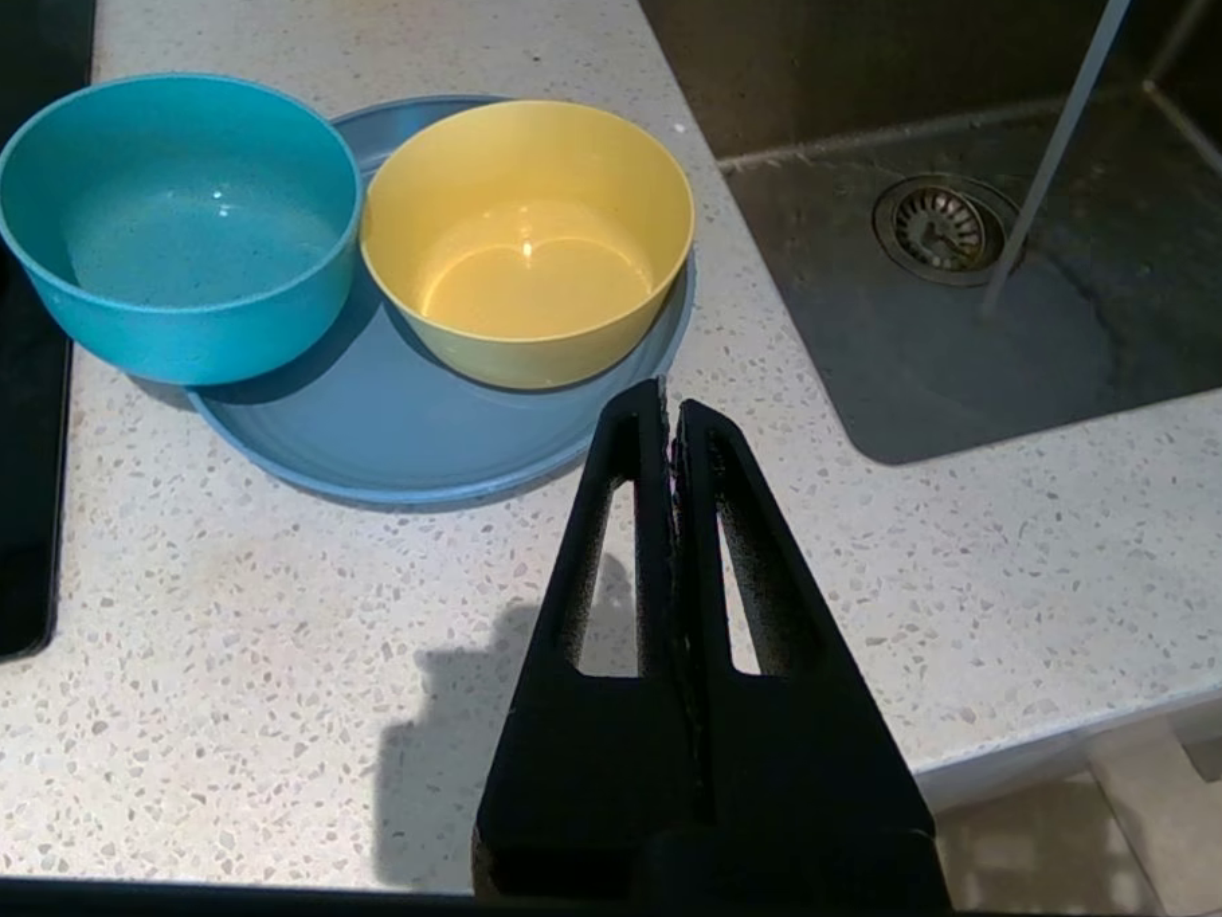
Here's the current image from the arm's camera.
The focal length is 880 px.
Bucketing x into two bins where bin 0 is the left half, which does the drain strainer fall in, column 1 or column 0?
column 1
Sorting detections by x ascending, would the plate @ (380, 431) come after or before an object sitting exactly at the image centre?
before
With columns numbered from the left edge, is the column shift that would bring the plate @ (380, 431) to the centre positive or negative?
positive
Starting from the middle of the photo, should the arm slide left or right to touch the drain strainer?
right
